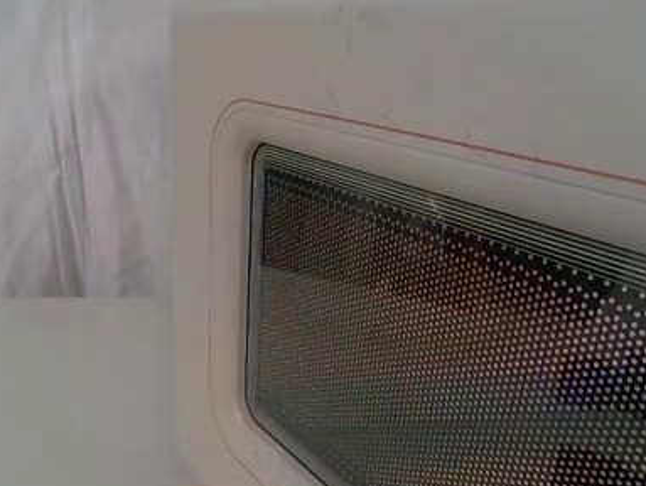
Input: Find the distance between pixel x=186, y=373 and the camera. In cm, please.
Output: 33.6 cm
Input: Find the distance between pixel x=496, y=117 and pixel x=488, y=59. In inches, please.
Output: 0.5 in
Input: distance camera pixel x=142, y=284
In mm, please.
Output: 692 mm
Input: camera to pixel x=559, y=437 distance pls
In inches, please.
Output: 7.3 in
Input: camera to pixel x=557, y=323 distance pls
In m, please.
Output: 0.182 m
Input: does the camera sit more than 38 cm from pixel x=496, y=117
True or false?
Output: false
